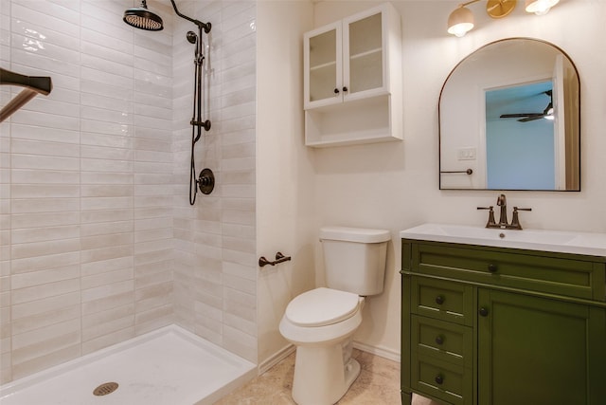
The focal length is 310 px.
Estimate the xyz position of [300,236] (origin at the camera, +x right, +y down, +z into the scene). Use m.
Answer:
(-0.02, 0.24, 2.23)

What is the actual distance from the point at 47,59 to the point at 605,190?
2988 mm

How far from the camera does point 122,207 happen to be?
7.03 ft

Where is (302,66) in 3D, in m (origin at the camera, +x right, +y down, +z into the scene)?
(0.00, -0.96, 2.21)

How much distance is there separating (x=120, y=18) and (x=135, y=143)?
82cm

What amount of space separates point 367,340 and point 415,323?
0.75m

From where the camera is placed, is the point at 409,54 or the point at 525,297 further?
the point at 409,54

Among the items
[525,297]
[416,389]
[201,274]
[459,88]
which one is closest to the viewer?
[525,297]

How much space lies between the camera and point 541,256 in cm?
121

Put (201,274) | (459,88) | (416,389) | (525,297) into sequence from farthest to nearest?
(201,274), (459,88), (416,389), (525,297)

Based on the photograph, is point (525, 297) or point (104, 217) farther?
point (104, 217)

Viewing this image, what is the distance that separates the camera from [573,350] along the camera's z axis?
1168 mm

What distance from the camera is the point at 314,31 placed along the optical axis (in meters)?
2.10

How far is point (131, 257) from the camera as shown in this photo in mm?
2195

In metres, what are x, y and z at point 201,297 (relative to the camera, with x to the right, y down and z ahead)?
(-0.72, 0.67, 2.21)

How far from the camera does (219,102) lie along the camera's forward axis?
2061 mm

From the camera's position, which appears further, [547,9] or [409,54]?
[409,54]

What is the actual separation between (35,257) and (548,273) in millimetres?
2517

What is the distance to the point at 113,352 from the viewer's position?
2.04 meters

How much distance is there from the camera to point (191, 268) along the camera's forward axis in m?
2.28

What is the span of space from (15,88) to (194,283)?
1540 millimetres

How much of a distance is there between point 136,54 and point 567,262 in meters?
2.70

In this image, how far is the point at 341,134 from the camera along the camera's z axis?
2.24 metres
